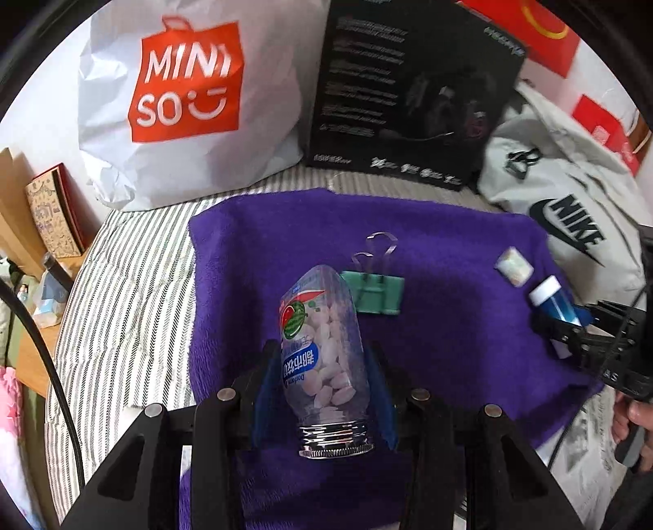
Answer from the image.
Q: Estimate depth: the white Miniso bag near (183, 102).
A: Roughly 112 mm
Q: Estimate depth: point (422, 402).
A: Roughly 68 mm
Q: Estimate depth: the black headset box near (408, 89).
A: Roughly 178 mm
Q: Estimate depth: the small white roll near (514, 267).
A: Roughly 187 mm
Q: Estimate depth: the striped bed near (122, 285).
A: Roughly 158 mm
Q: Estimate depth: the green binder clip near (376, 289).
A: Roughly 160 mm
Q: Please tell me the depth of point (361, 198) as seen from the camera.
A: Roughly 185 mm
